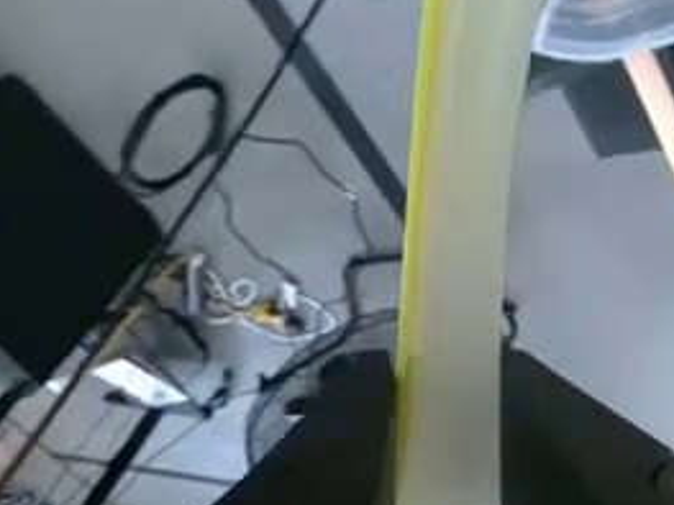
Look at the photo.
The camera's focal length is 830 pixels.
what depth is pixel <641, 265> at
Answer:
62.2 in
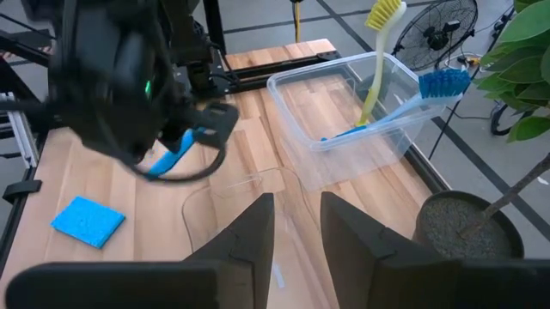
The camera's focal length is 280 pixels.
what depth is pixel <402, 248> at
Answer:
2.5 in
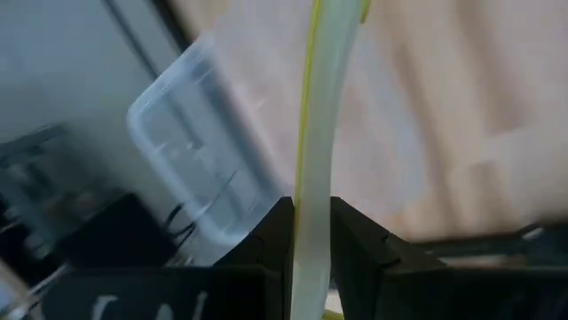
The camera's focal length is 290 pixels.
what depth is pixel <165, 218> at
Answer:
86.7 in
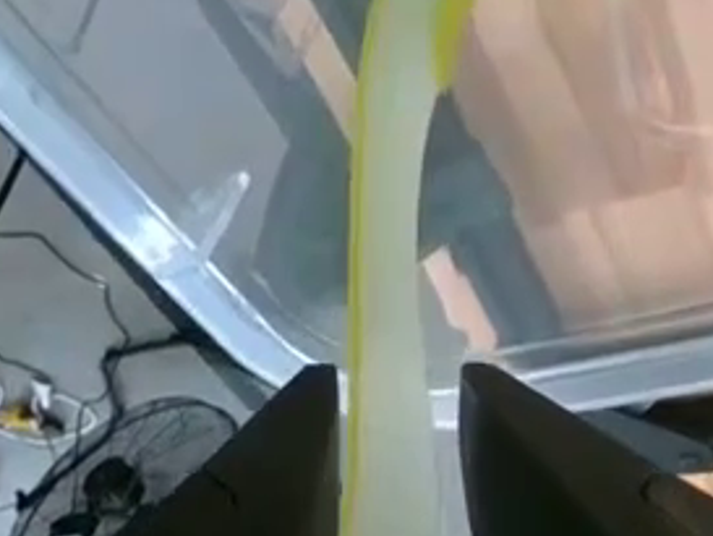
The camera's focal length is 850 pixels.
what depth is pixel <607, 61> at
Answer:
10.0 in
